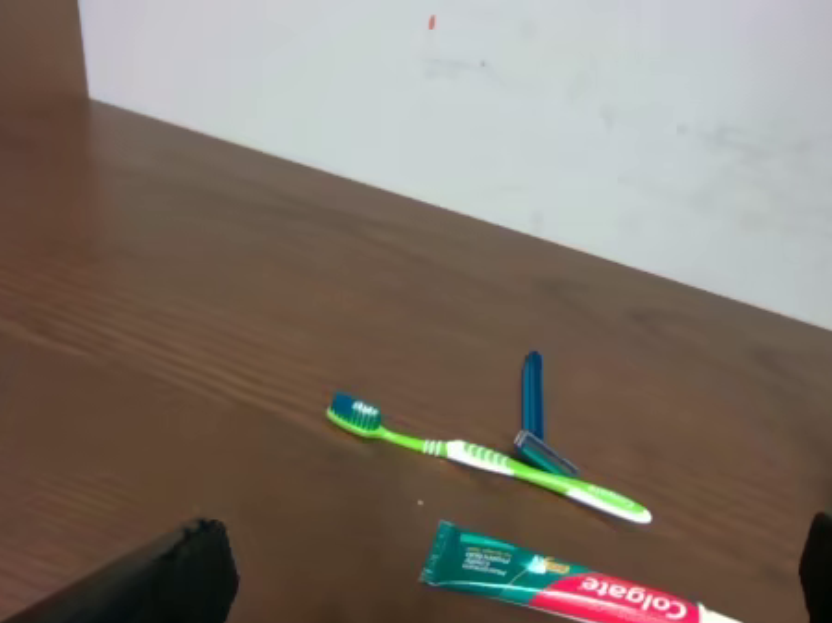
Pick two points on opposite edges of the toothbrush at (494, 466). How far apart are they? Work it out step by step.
True size ≈ 18.4 cm
Edge pixels: (330, 407), (649, 522)
Size in pixels = √((649 - 330)² + (522 - 407)²) = 339 px
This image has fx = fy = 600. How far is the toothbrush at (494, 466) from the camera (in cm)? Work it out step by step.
Distance from the camera = focal length · true size / size in pixels = 600 · 18.4 / 339 = 32.6 cm
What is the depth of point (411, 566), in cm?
27.1
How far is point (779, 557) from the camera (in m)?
0.332
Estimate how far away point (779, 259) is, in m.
0.583
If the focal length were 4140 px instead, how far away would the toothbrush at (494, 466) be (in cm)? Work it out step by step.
Distance from the camera = focal length · true size / size in pixels = 4140 · 18.4 / 339 = 224.7 cm
